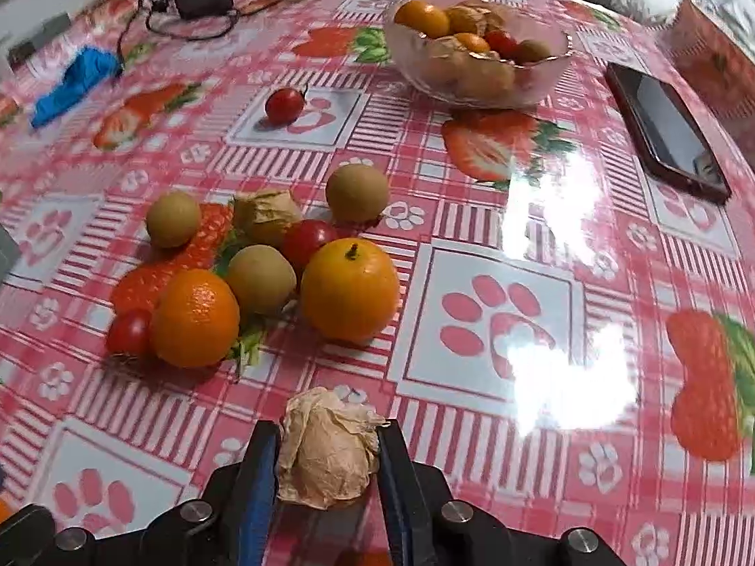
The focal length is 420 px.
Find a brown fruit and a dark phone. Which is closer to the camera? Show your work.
Brown fruit: at (358, 192), depth ≈ 16.6 cm
Dark phone: at (644, 104), depth ≈ 21.3 cm
Depths: 16.6 < 21.3
Answer: brown fruit
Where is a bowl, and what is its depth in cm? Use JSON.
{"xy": [459, 76], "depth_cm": 19.9}
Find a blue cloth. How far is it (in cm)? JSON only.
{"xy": [94, 64], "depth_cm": 29.9}
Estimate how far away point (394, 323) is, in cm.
15.6
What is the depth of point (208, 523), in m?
0.074
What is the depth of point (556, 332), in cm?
14.7
